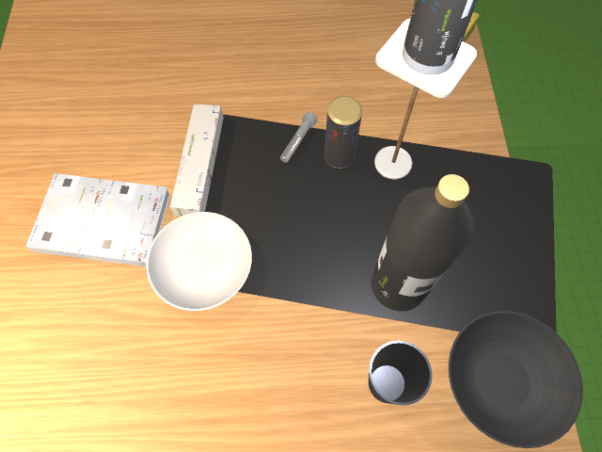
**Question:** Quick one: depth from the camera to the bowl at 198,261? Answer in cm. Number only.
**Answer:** 79.5

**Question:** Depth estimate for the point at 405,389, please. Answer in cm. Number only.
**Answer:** 70.5

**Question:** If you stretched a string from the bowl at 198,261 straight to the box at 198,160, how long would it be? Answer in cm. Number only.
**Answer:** 17.0

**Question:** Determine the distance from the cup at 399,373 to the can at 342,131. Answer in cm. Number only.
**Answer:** 36.7

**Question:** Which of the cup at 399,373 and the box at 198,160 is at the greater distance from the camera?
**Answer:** box

